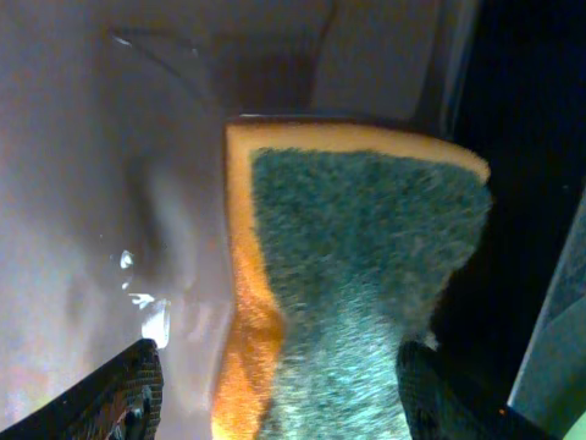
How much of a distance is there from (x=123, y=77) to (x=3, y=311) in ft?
0.244

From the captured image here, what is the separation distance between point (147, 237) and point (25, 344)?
5.1cm

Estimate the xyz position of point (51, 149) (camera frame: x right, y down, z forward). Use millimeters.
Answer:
(-60, -17, 96)

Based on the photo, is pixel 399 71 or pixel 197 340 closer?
pixel 399 71

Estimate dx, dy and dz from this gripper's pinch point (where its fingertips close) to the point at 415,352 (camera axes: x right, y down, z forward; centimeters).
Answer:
(3.1, -0.5, -0.7)

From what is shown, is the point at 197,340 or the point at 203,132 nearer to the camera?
the point at 203,132

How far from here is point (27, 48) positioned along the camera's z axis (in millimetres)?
88

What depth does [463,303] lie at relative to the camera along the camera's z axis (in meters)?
0.095

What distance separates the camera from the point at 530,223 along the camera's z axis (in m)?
0.082

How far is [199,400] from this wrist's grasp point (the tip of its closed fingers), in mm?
47

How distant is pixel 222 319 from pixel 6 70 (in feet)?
0.272

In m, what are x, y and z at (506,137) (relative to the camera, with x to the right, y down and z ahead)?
(0.047, -0.018, 0.088)

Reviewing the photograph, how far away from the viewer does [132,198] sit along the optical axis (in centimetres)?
10.2

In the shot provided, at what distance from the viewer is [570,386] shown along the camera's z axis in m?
0.139

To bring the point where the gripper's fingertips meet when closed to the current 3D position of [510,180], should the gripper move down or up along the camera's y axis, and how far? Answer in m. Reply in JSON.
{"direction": "up", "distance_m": 0.043}

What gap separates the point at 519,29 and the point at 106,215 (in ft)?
0.349

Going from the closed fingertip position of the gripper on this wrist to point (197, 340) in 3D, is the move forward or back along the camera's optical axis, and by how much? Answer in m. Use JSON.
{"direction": "forward", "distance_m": 0.023}

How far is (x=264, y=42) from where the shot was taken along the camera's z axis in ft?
0.303

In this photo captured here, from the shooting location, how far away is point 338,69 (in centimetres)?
9.6

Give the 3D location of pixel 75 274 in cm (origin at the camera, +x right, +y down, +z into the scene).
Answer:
(-6.0, 1.5, 10.7)

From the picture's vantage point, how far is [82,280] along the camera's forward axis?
0.108m

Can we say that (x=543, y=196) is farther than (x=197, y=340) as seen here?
No

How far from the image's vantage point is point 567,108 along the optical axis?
0.075 metres
